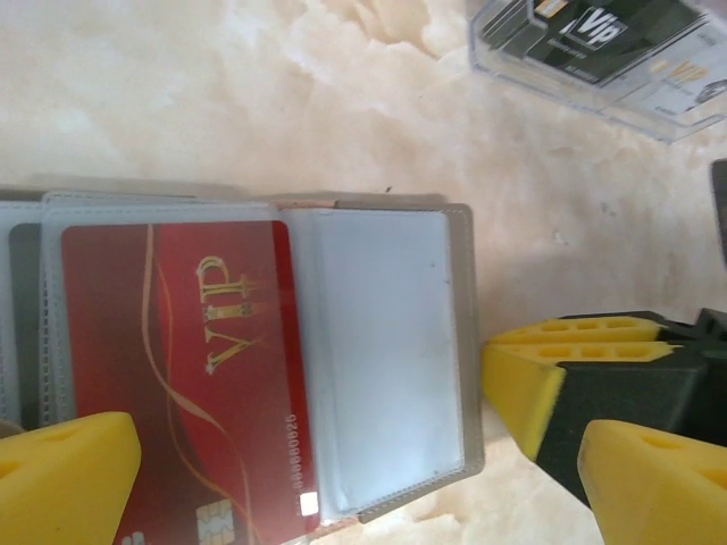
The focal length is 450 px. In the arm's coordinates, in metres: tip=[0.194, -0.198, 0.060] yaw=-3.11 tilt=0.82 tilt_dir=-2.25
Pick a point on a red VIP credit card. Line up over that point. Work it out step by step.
Red VIP credit card: at (193, 375)
Going straight down, the gripper lands at: (283, 414)
Error right in the image ≈ -0.025 m
Error up in the image ≈ 0.012 m
Image right, in the arm's axes = (cos(yaw), sin(yaw)) = (cos(-3.11), sin(-3.11)) = (-1.000, -0.032)
Image up, in the arm's axes = (-sin(yaw), cos(yaw)) = (0.032, -1.000)
Move = error right × image right + error up × image up = -0.025 × (-1.000, -0.032) + 0.012 × (0.032, -1.000) = (0.025, -0.011) m
Goal = tip + move = (0.194, -0.198) + (0.025, -0.011) = (0.219, -0.209) m
Length of the move = √(0.025² + (-0.011)²) = 0.027 m
Lined up before moving (within 0.02 m)? 0.027 ≥ 0.02, so no
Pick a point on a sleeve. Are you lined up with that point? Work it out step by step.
Sleeve: at (386, 352)
Going straight down, the gripper lands at: (283, 414)
Error right in the image ≈ 0.037 m
Error up in the image ≈ 0.017 m
Image right, in the arm's axes = (cos(yaw), sin(yaw)) = (cos(-3.11), sin(-3.11)) = (-1.000, -0.032)
Image up, in the arm's axes = (-sin(yaw), cos(yaw)) = (0.032, -1.000)
Move = error right × image right + error up × image up = 0.037 × (-1.000, -0.032) + 0.017 × (0.032, -1.000) = (-0.036, -0.018) m
Goal = tip + move = (0.194, -0.198) + (-0.036, -0.018) = (0.158, -0.216) m
Length of the move = √((-0.036)² + (-0.018)²) = 0.040 m
Lined up (within 0.02 m)? 0.040 ≥ 0.02, so no
